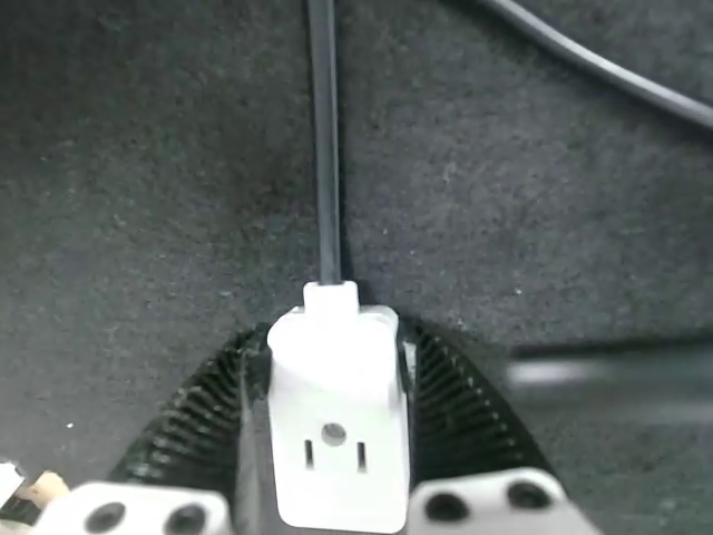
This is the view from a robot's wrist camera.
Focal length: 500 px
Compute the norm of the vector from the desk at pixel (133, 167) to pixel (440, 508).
9.1 cm or so.

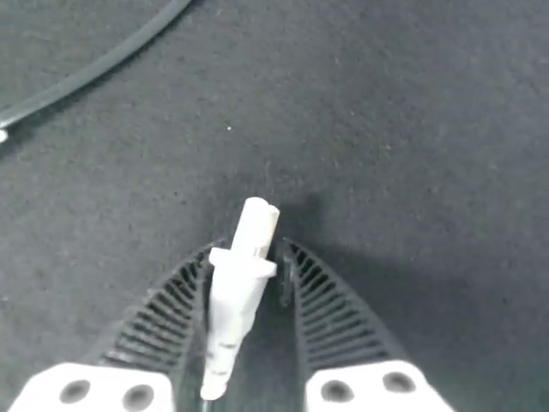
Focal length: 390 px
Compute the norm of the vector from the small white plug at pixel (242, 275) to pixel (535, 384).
11.6 cm or so.

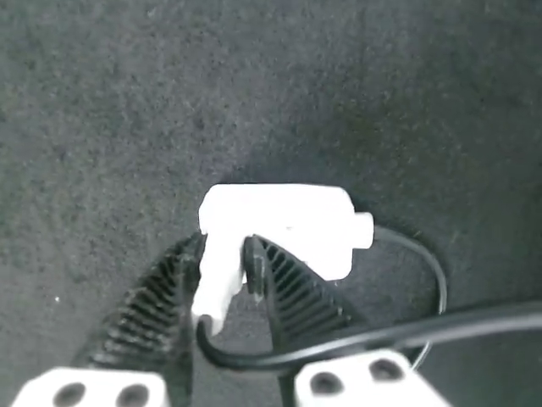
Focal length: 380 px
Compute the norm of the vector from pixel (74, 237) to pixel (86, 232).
0.8 cm or so.

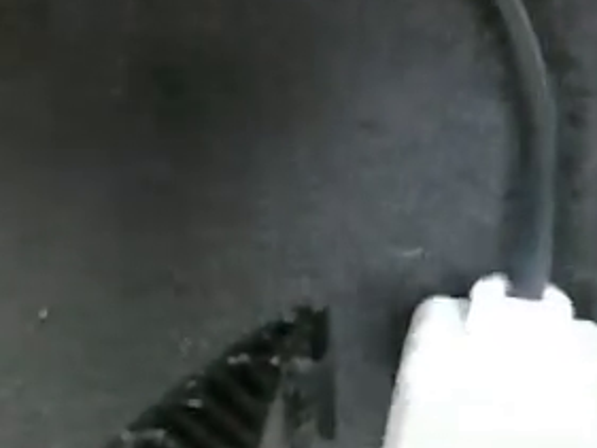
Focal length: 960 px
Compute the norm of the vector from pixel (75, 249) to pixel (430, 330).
5.2 cm or so.

